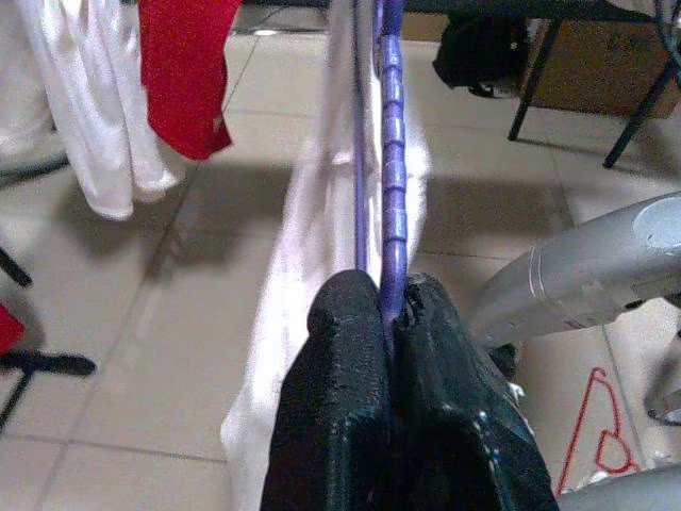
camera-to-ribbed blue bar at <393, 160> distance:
9.5 centimetres.
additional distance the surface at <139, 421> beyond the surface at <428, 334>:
78.2 centimetres.
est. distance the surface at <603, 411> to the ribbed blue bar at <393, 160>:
98.6 centimetres.
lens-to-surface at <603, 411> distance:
86.4 centimetres.
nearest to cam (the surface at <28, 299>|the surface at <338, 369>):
The surface at <338, 369>.
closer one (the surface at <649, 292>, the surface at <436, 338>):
The surface at <436, 338>.
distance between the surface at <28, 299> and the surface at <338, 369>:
118.3 centimetres.
